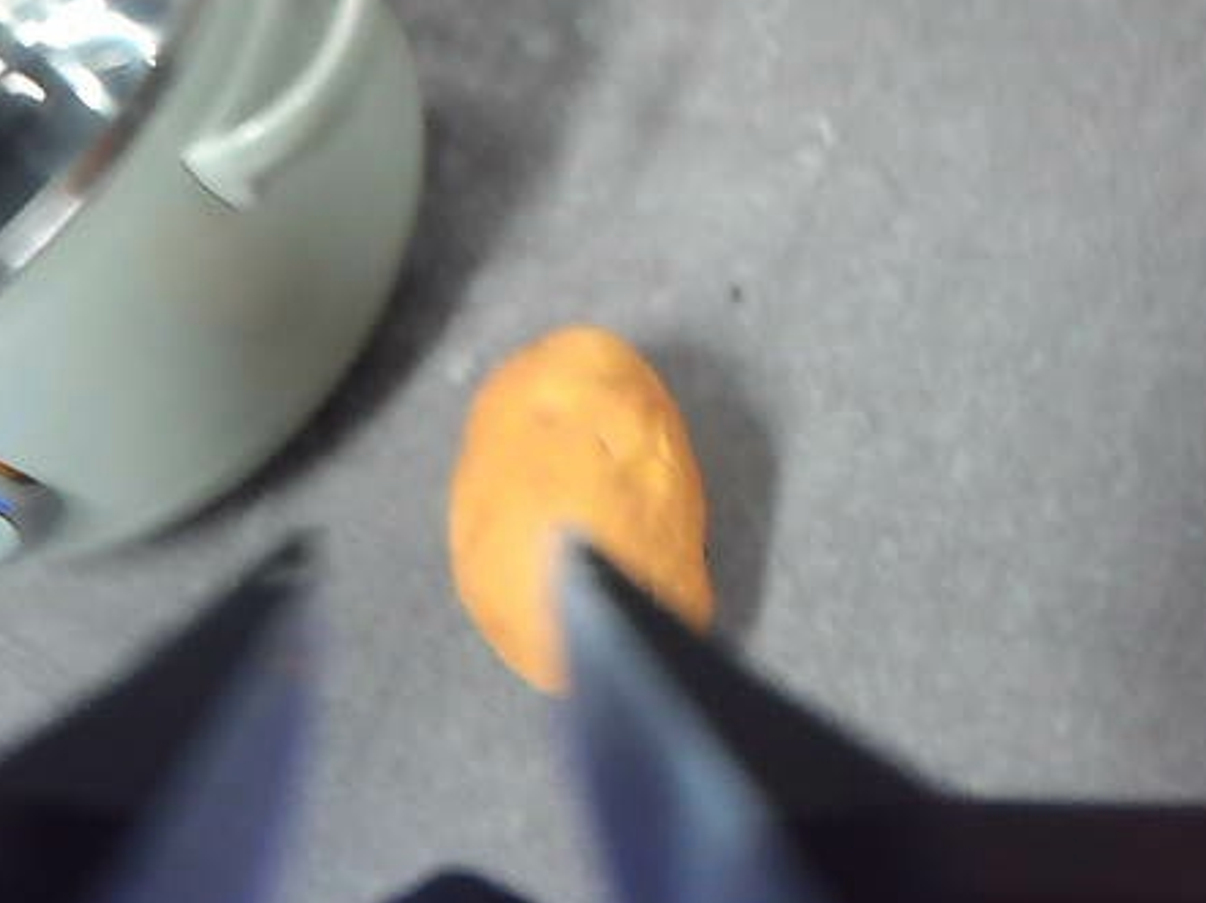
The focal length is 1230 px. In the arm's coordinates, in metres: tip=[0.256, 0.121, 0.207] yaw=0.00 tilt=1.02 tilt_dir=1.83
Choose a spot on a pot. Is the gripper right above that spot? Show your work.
Pot: pixel (203, 328)
Spot straight below the gripper: (759, 880)
Offset right in the picture ~ -0.113 m
Offset up in the picture ~ 0.126 m
Picture right, in the arm's axes = (cos(yaw), sin(yaw)) = (cos(0.00), sin(0.00)) = (1.000, 0.000)
Picture up, in the arm's axes = (-sin(yaw), cos(yaw)) = (0.000, 1.000)
Move = offset right * picture right + offset up * picture up = -0.113 * (1.000, 0.000) + 0.126 * (0.000, 1.000) = (-0.113, 0.126) m
New position = tip + move = (0.256, 0.121) + (-0.113, 0.126) = (0.143, 0.247) m
Length of the move = sqrt((-0.113)**2 + 0.126**2) = 0.169 m
Lined up (within 0.02 m)? 0.169 >= 0.02, so no
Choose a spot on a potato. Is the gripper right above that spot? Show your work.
Potato: pixel (582, 484)
Spot straight below the gripper: (759, 880)
Offset right in the picture ~ -0.019 m
Offset up in the picture ~ 0.076 m
Picture right, in the arm's axes = (cos(yaw), sin(yaw)) = (cos(0.00), sin(0.00)) = (1.000, 0.000)
Picture up, in the arm's axes = (-sin(yaw), cos(yaw)) = (0.000, 1.000)
Move = offset right * picture right + offset up * picture up = -0.019 * (1.000, 0.000) + 0.076 * (0.000, 1.000) = (-0.019, 0.076) m
New position = tip + move = (0.256, 0.121) + (-0.019, 0.076) = (0.237, 0.197) m
Length of the move = sqrt((-0.019)**2 + 0.076**2) = 0.078 m
Lined up (within 0.02 m)? 0.078 >= 0.02, so no
